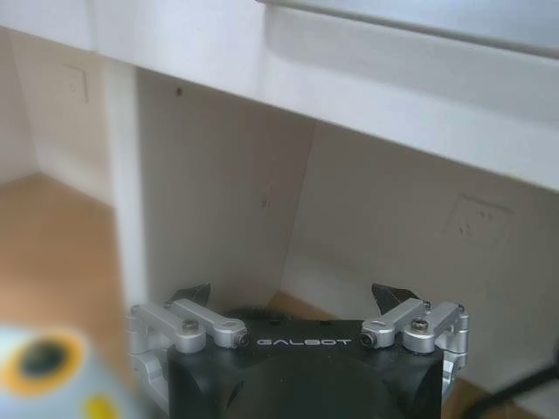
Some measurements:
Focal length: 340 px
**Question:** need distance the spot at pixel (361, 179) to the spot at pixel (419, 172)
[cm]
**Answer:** 11.5 cm

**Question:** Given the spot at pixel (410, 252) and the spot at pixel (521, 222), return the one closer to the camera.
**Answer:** the spot at pixel (521, 222)

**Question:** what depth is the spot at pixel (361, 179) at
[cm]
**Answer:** 71.2 cm

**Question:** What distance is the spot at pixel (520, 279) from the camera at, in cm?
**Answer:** 64.4 cm

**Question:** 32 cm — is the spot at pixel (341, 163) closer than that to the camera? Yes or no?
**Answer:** no

